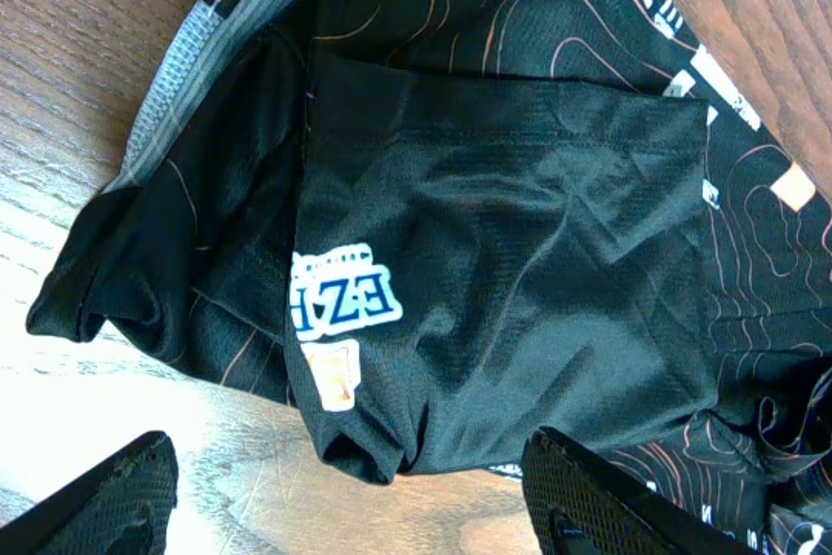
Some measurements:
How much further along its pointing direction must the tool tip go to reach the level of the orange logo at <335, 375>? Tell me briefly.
The approach depth from the fingertips to the orange logo at <335, 375> is about 1.5 inches.
